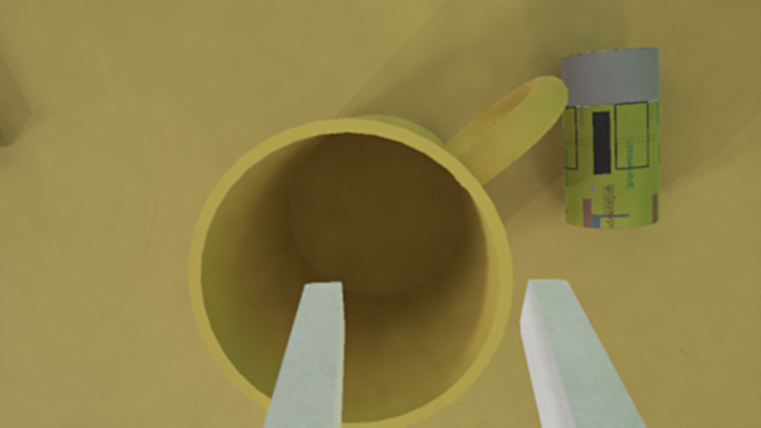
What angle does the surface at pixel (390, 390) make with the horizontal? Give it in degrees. 90 deg
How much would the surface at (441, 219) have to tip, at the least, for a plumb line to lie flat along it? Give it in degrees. 90 deg
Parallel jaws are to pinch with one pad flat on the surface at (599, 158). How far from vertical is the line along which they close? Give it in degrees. 29 deg
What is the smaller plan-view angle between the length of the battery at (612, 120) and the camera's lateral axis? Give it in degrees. 86 deg
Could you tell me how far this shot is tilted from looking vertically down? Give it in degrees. 10 deg
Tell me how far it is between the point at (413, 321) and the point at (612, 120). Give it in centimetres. 9.6 cm
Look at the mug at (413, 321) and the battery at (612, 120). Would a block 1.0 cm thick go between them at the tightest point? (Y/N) Y
